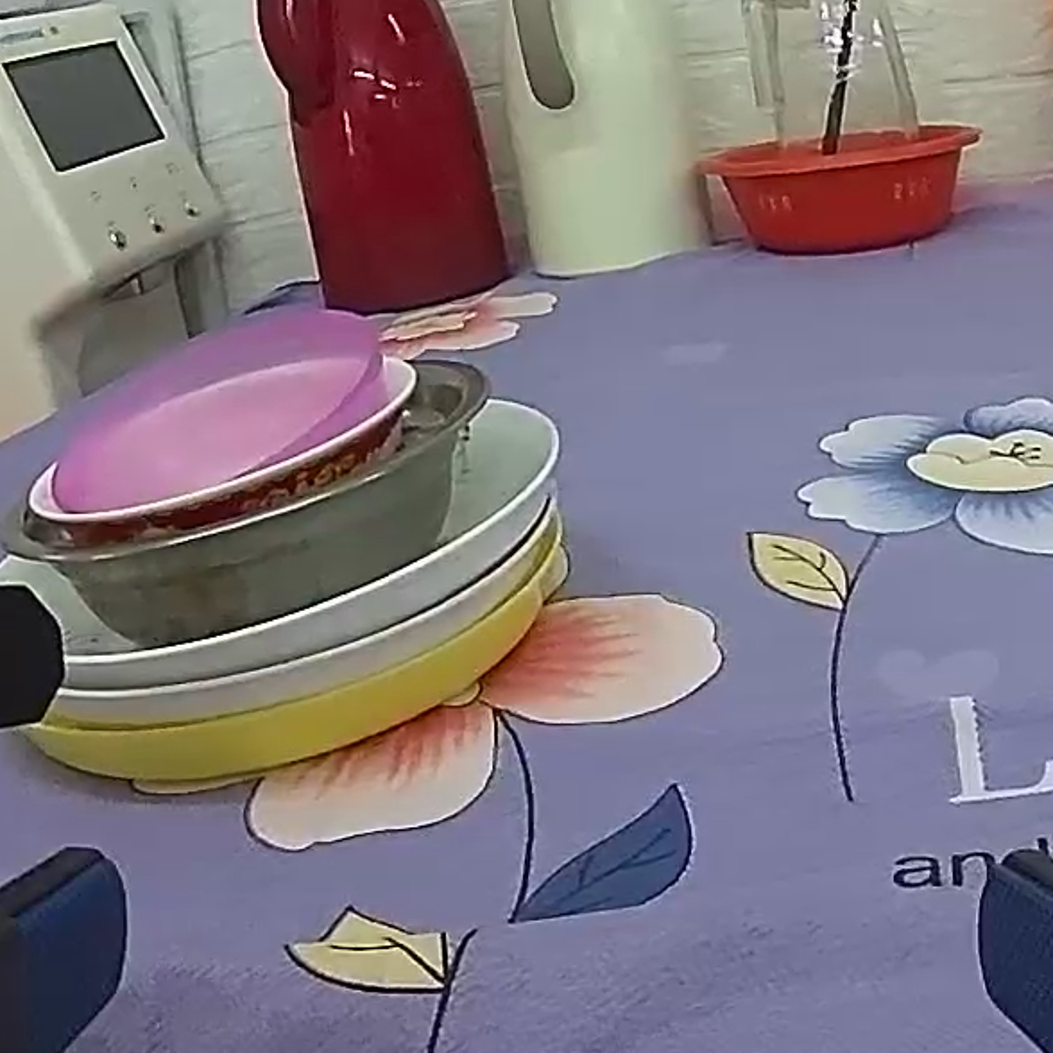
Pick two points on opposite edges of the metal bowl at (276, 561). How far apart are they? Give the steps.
Actual size ≈ 10.4 cm
Edge pixels: (74, 589), (461, 450)
Size in pixels = sqrt((461 - 74)^2 + (589 - 450)^2) = 411 px
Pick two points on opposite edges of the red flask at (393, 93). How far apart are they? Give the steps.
Actual size ≈ 12.3 cm
Edge pixels: (291, 118), (465, 76)
Size in pixels = sqrt((465 - 291)^2 + (118 - 76)^2) = 179 px
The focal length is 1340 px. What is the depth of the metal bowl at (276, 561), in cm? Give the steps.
Depth = focal length * actual size / size in pixels = 1340 * 10.4 / 411 = 33.9 cm
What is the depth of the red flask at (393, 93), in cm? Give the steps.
Depth = focal length * actual size / size in pixels = 1340 * 12.3 / 179 = 92.1 cm
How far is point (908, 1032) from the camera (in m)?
0.193
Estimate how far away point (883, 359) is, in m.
0.559
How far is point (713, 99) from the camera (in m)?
0.950
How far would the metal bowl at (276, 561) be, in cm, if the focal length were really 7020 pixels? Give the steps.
Depth = focal length * actual size / size in pixels = 7020 * 10.4 / 411 = 177.6 cm
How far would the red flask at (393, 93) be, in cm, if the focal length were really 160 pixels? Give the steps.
Depth = focal length * actual size / size in pixels = 160 * 12.3 / 179 = 11.0 cm
